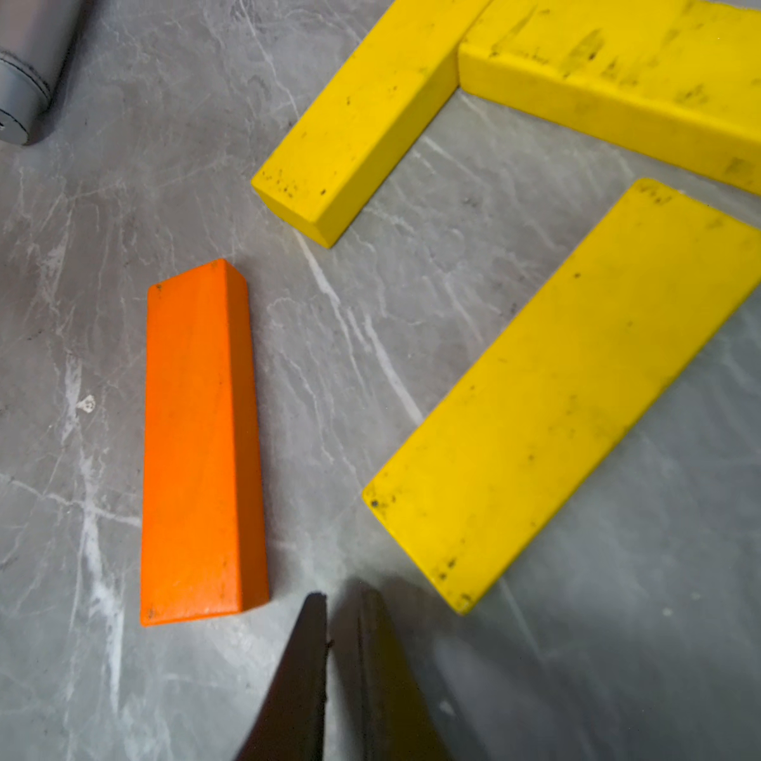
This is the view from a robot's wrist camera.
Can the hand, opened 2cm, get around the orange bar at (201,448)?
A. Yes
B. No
B.
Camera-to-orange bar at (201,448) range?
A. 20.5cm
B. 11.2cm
B.
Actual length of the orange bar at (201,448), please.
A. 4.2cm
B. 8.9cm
B.
